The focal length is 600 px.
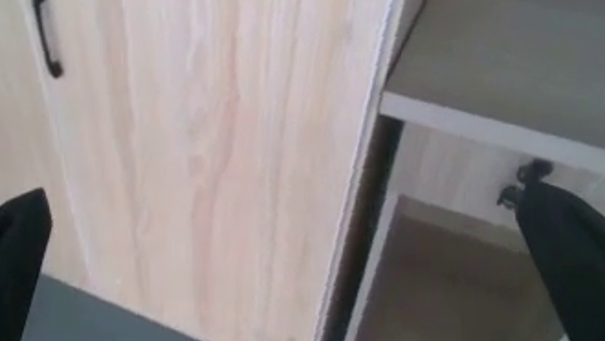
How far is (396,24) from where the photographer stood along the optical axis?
23.73 inches

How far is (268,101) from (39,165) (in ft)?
1.415

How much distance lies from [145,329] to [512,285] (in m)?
0.697

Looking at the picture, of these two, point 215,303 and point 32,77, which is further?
point 215,303

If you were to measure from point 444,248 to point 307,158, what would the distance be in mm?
577

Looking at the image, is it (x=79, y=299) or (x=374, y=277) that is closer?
(x=374, y=277)

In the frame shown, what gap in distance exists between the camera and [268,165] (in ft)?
2.445

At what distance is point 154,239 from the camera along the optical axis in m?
0.916

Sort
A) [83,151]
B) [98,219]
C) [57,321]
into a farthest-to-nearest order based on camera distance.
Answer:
[57,321]
[98,219]
[83,151]

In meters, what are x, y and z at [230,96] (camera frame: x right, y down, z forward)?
(-0.084, -0.083, 0.698)

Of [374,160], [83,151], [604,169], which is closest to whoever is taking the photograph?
[604,169]

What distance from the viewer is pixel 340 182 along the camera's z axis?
72.8cm

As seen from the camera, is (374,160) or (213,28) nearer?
(213,28)

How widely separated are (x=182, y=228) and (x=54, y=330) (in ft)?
1.436

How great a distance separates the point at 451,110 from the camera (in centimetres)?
62.7

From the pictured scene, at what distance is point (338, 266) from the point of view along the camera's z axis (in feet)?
2.707

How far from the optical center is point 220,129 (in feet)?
2.406

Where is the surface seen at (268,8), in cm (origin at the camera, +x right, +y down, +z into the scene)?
(-3.6, -15.9, 62.0)

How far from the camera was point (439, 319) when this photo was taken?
109.5 cm

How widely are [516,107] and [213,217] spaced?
0.408 meters

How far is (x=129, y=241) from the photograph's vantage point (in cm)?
94.3

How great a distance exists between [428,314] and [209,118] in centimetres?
59.4

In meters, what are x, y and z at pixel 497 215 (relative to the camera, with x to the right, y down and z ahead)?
(0.212, 0.052, 0.693)
